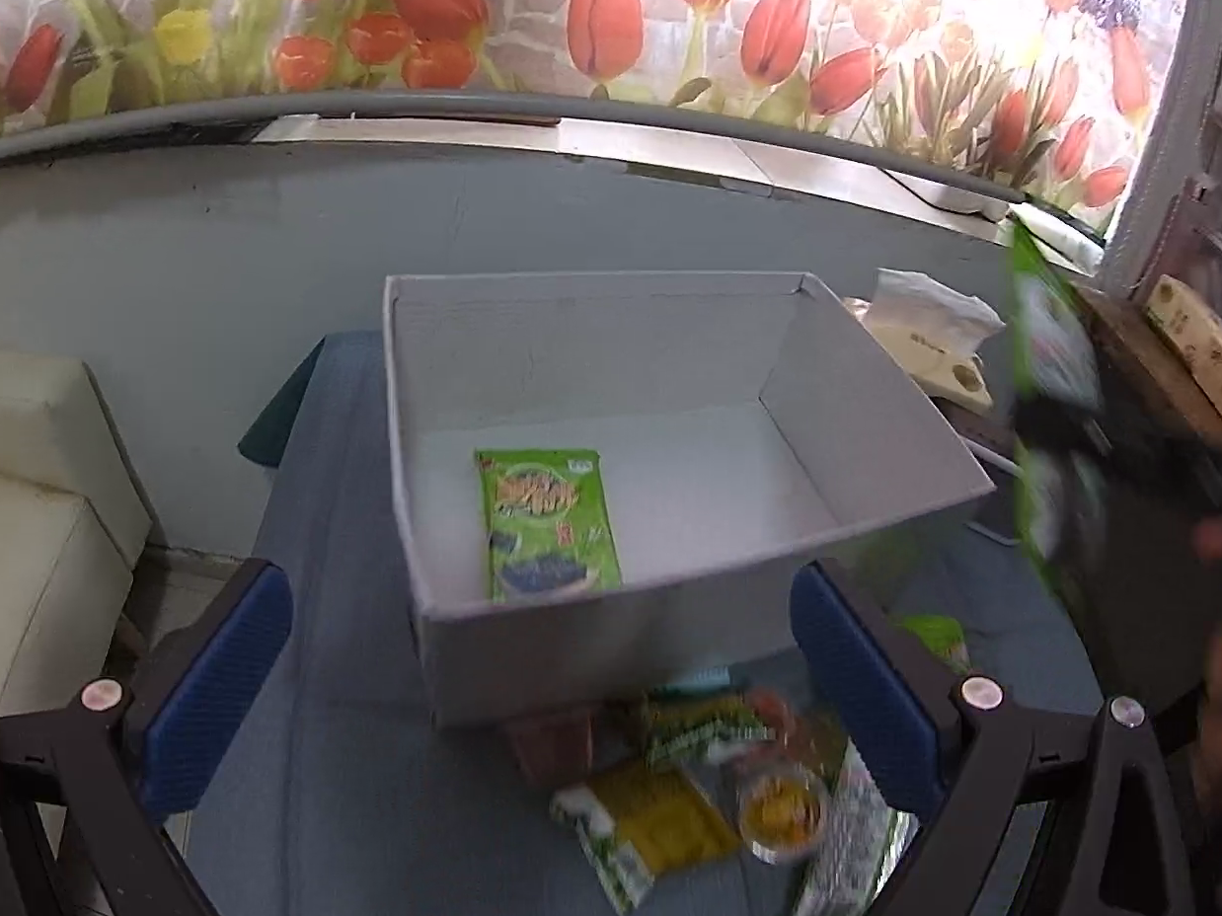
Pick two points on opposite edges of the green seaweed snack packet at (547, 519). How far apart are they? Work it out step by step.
Real size ≈ 6.9 cm
Edges: (486, 526), (606, 513)
Size in pixels = sqrt((606 - 486)^2 + (526 - 513)^2) = 121 px
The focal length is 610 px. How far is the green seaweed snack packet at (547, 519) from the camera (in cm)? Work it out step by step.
Depth = focal length * real size / size in pixels = 610 * 6.9 / 121 = 34.8 cm
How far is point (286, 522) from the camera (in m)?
0.334
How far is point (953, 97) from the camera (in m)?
0.452
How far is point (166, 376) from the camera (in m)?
0.621
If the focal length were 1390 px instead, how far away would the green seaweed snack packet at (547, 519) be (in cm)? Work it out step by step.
Depth = focal length * real size / size in pixels = 1390 * 6.9 / 121 = 79.3 cm
